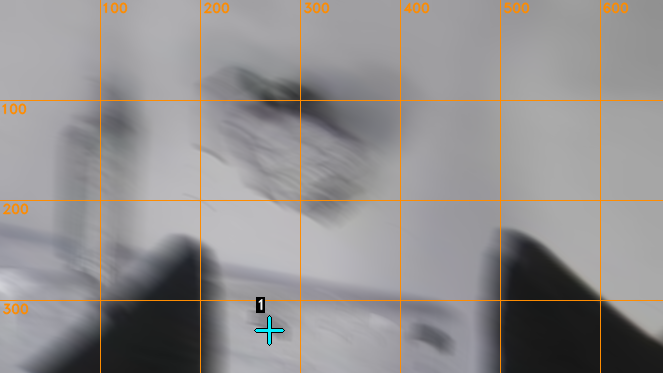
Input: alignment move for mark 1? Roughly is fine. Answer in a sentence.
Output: Translate 1 inch to the left and 3 inches down.
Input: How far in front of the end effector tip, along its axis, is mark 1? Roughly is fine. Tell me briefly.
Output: Approx. 3 inches.
